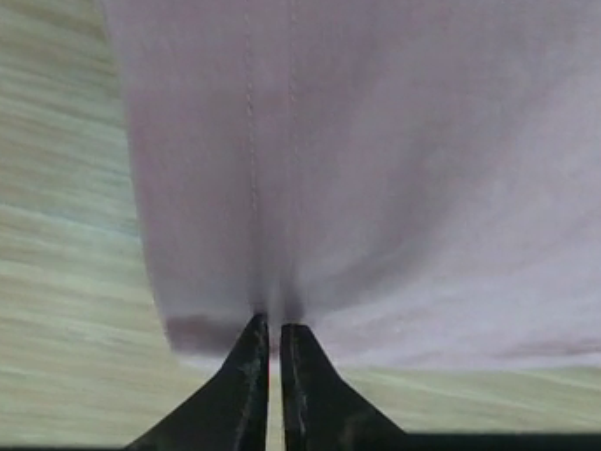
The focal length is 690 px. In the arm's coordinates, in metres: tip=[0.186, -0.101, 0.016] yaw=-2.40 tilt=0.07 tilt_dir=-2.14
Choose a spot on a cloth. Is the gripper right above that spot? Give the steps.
Cloth: at (488, 98)
Going straight down, the gripper lands at: (275, 298)
Error right in the picture ≈ 0.034 m
Error up in the picture ≈ 0.058 m
Picture right, in the arm's axes = (cos(yaw), sin(yaw)) = (cos(-2.40), sin(-2.40)) = (-0.737, -0.675)
Picture up, in the arm's axes = (-sin(yaw), cos(yaw)) = (0.675, -0.737)
Move = error right · picture right + error up · picture up = 0.034 · (-0.737, -0.675) + 0.058 · (0.675, -0.737) = (0.014, -0.066) m
Goal = tip + move = (0.186, -0.101) + (0.014, -0.066) = (0.200, -0.167) m
Distance to move = √(0.014² + (-0.066)²) = 0.067 m
Lined up (within 0.02 m)? 0.067 ≥ 0.02, so no
